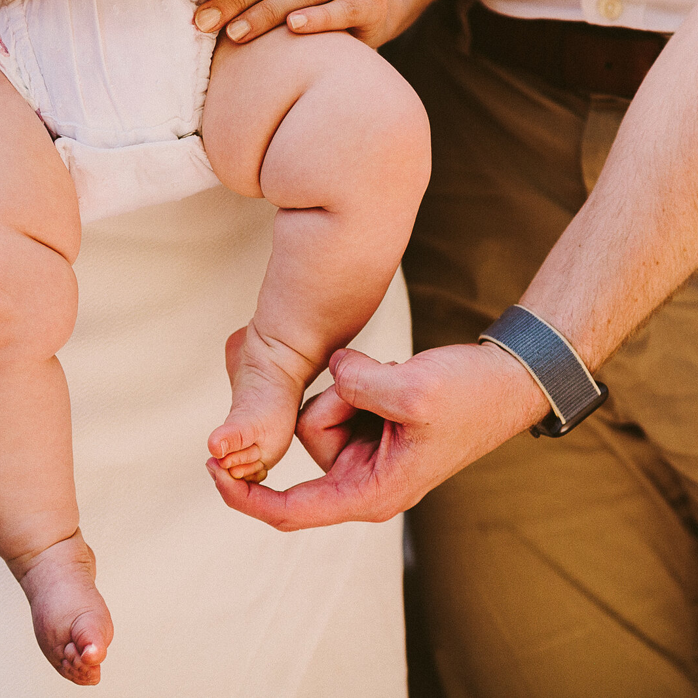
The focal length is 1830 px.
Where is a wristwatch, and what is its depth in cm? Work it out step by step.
Position in the image: (548, 368)
Endpoints: (507, 309), (584, 420)
Span in pixels = √((584 − 507)² + (420 − 309)²) = 135 px
True span ≈ 6.1 cm
Depth = focal length × true span ÷ span in pixels = 1830 × 6.1 ÷ 135 = 82.7 cm
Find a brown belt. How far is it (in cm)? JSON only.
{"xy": [638, 49], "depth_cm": 101.1}
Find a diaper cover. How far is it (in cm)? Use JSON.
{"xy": [101, 72], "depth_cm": 85.6}
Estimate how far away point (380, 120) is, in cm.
80.2
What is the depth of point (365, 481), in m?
0.80
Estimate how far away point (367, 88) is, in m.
0.82
